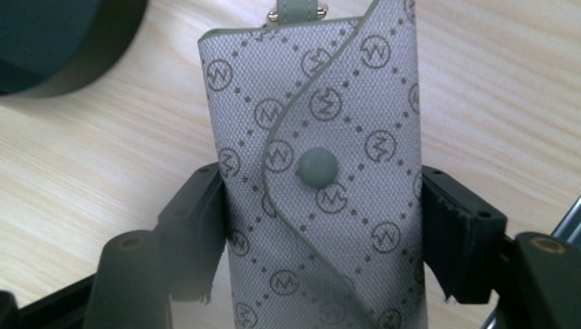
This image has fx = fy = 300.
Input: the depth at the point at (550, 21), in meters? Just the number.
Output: 0.144
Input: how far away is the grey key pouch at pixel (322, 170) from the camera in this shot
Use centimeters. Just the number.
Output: 7.2
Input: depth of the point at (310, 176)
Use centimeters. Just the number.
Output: 7.2
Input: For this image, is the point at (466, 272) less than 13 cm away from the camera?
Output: yes
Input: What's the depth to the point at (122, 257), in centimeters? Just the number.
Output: 6.0
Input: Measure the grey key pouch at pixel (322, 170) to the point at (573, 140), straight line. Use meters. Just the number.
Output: 0.163
